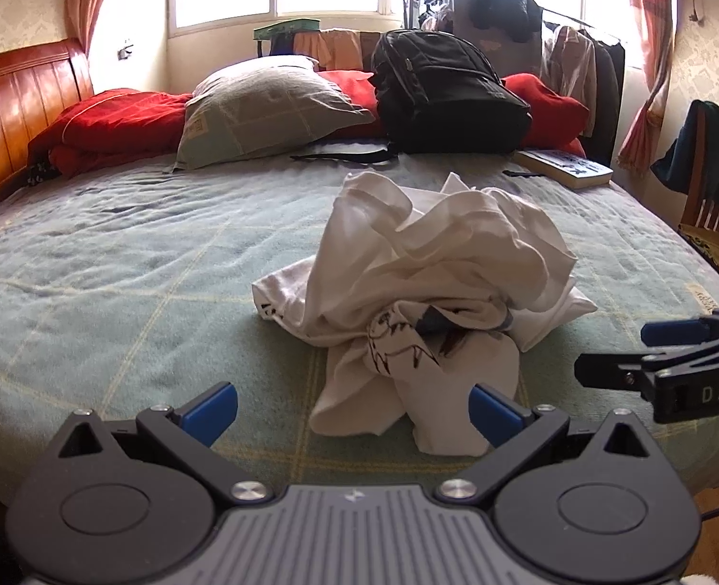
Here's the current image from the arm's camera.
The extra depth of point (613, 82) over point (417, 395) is one thousand one hundred eighty-two millimetres.
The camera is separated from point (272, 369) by two hundred fifty-four millimetres.
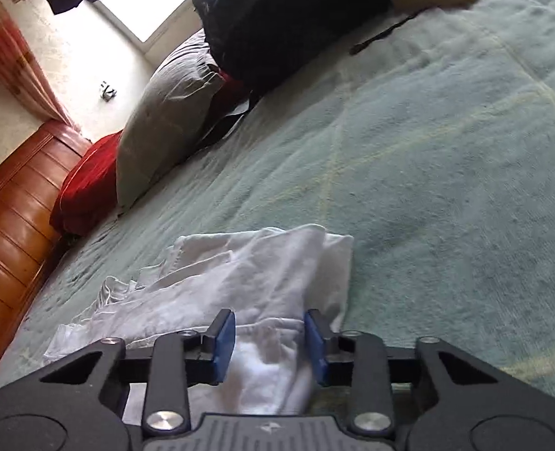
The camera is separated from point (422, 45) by three hundred one millimetres.
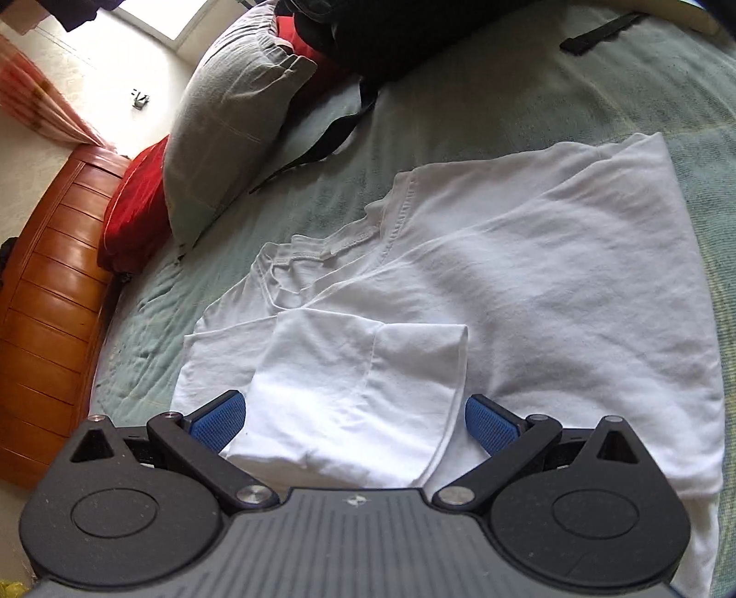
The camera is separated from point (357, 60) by three hundred one millimetres.
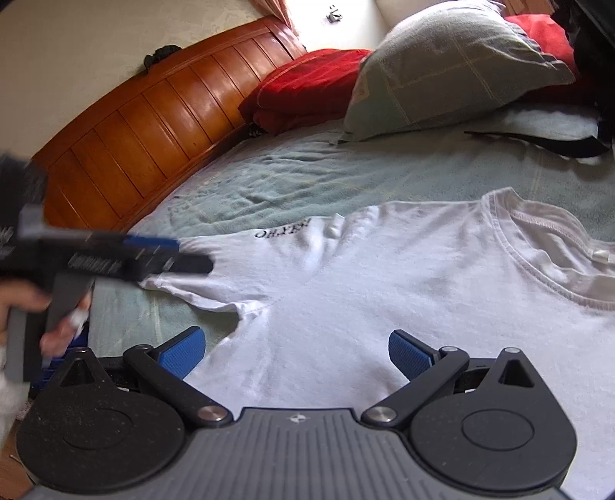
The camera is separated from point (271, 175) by five hundred fifty-eight millimetres.
